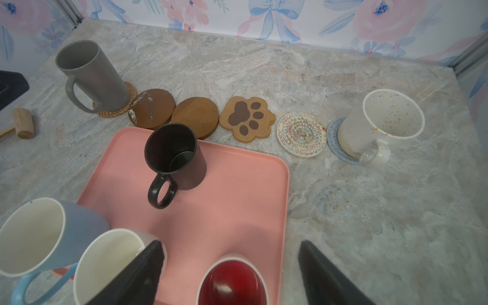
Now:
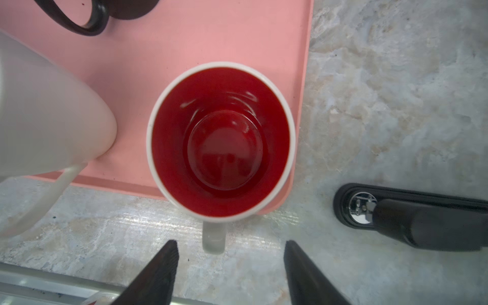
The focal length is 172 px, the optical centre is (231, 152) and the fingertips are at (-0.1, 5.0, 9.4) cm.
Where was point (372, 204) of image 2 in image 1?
out of view
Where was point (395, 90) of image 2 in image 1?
[345, 249]
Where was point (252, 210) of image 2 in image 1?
out of view
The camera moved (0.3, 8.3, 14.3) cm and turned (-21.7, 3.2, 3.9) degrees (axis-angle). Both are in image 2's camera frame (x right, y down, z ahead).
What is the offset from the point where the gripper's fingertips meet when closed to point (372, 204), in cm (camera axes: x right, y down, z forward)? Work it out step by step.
Same point in image 1: out of view, so can't triangulate
Depth ≈ 15.2 cm
Right of the camera ≈ 12.6 cm
Down from the camera ≈ 4.3 cm
Offset = (right, down, depth) - fingertips = (12.6, 4.3, 15.2) - (-0.1, 5.0, 9.4) = (12.7, -0.7, 5.8) cm
Between the fingers? no
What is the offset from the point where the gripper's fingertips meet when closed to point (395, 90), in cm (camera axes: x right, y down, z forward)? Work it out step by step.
Same point in image 1: (345, 249)
Lens distortion: small, but non-square pixels can throw off triangulation
Depth ≈ 18.2 cm
Right of the camera ≈ 17.6 cm
Down from the camera ≈ -6.2 cm
Offset = (right, down, depth) - fingertips = (17.6, -6.2, 18.2) - (-0.1, 5.0, 9.4) = (17.7, -11.2, 8.8) cm
Between the fingers? no
